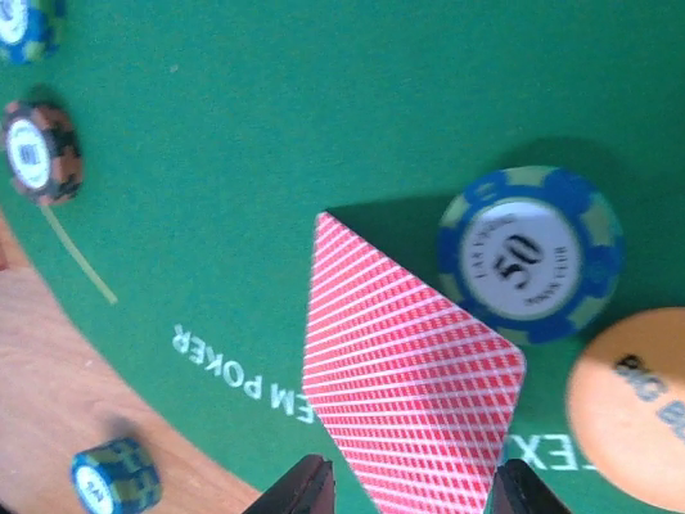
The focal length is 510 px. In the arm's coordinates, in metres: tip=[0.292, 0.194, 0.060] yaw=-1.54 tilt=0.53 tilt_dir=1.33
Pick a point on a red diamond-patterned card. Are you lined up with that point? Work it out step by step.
Red diamond-patterned card: at (413, 384)
Where the gripper would land: (469, 428)
Offset right in the image: about -0.019 m
Offset up in the image: about 0.004 m
Image right, in the arm's axes = (cos(yaw), sin(yaw)) = (cos(-1.54), sin(-1.54)) = (0.031, -1.000)
Image up, in the arm's axes = (-sin(yaw), cos(yaw)) = (1.000, 0.031)
Move = offset right * image right + offset up * image up = -0.019 * (0.031, -1.000) + 0.004 * (1.000, 0.031) = (0.003, 0.019) m
New position = tip + move = (0.292, 0.194) + (0.003, 0.019) = (0.295, 0.213) m
Length of the move = sqrt(0.003^2 + 0.019^2) = 0.019 m
Lined up (within 0.02 m)? 0.019 < 0.02, so yes
